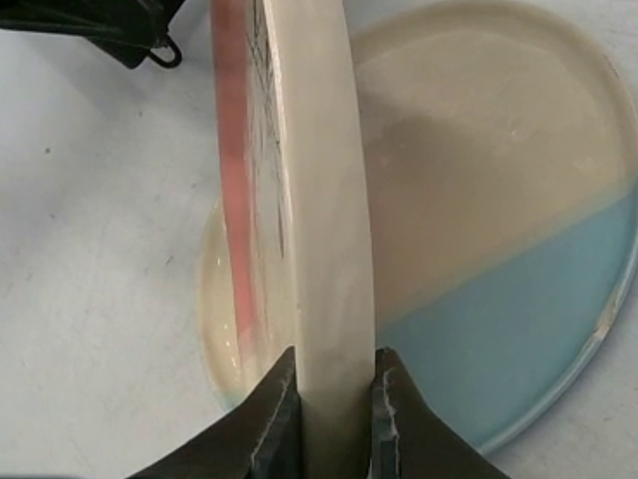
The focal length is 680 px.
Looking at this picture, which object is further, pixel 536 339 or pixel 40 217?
pixel 40 217

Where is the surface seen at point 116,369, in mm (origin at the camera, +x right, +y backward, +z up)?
(-109, -370, -70)

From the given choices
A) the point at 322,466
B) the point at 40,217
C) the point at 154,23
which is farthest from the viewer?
the point at 40,217

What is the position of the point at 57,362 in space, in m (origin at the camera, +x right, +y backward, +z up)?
(-0.154, -0.407, -0.073)

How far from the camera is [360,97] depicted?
1.056ft

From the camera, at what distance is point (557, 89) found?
0.840 ft

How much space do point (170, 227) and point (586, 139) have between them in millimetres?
236

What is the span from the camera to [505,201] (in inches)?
9.88

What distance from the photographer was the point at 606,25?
10.35 inches

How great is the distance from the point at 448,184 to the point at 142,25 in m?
0.13

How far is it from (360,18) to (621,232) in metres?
0.20

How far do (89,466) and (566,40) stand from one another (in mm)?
305

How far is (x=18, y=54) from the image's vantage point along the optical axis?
0.63m

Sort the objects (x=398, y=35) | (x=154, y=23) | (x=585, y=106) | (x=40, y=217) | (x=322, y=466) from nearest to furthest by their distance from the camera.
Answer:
(x=322, y=466), (x=154, y=23), (x=585, y=106), (x=398, y=35), (x=40, y=217)

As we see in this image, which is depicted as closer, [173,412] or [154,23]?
[154,23]

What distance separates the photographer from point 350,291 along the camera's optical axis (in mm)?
112

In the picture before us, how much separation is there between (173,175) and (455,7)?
0.19 metres

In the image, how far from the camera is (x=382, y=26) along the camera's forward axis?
0.33 meters

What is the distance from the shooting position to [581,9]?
27.2 centimetres

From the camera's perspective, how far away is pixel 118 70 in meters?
0.50

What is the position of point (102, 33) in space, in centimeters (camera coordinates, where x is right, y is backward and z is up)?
(-7.1, -23.4, 6.7)

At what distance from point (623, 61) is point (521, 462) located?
0.504 feet

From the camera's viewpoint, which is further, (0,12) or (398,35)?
(398,35)
